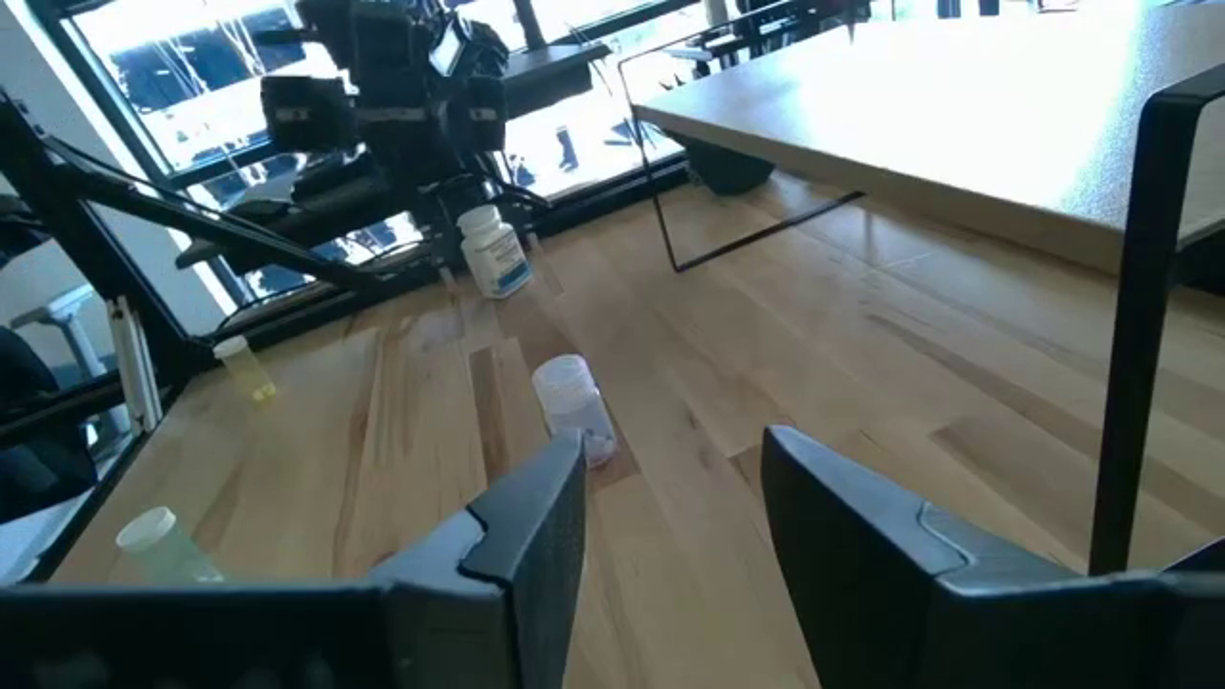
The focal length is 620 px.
In reality, the white bottle @ [490, 247] is 54 millimetres wide.
The segment joining the white bottle @ [490, 247] and the white cap @ [146, 529] has a length of 349 millimetres.
In the real world, the longest dimension of the white bottle @ [490, 247] is about 88 millimetres.
From the camera's viewpoint, the farther of the white cap @ [146, 529] and the white bottle @ [490, 247] is the white bottle.
